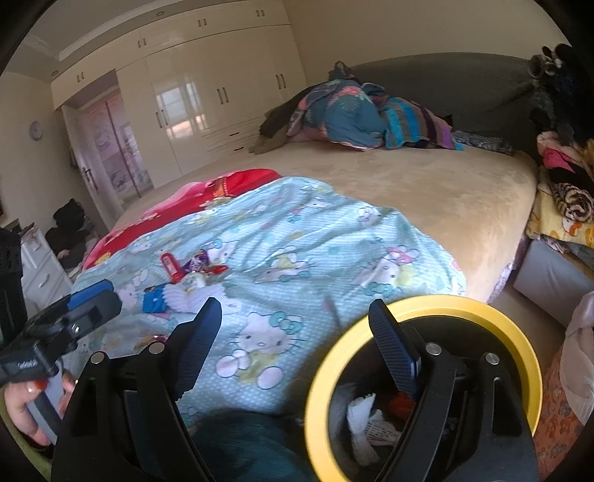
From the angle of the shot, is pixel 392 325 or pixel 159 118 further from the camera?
pixel 159 118

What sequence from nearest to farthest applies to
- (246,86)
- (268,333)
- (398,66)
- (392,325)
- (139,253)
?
(392,325), (268,333), (139,253), (398,66), (246,86)

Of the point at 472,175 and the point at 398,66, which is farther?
the point at 398,66

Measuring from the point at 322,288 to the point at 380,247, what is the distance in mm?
123

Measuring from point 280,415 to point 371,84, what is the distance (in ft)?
5.53

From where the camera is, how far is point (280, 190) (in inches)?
26.79

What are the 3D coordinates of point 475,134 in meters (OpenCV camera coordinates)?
(1.108, -0.673, 0.950)

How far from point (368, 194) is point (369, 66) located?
1761 mm

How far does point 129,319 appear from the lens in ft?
1.14

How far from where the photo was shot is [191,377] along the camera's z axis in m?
0.08

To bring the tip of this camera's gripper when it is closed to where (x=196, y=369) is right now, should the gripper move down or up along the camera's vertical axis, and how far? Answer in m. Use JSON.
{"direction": "down", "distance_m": 0.019}

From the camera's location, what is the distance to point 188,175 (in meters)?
1.65

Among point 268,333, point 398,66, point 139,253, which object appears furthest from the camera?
point 398,66

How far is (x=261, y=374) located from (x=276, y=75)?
3.28 meters

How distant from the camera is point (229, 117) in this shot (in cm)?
248.4

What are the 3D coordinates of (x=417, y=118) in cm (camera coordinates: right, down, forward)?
(59.4, -60.8, 87.2)

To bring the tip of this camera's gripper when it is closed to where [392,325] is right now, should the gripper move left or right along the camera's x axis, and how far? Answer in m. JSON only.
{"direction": "right", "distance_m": 0.043}

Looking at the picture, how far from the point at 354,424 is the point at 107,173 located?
4.15m

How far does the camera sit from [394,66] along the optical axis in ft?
4.18

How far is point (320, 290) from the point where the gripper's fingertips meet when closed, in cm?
19.9

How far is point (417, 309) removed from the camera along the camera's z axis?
0.24 m

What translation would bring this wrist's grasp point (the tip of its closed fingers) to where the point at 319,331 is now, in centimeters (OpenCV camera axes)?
(2.9, 7.6, 14.5)

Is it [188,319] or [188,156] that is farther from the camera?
[188,156]

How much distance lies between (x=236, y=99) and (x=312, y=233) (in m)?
2.77

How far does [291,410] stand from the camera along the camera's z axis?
228 mm

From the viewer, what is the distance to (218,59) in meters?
2.04

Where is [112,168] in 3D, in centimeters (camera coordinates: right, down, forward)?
(-293.1, -120.4, 262.6)
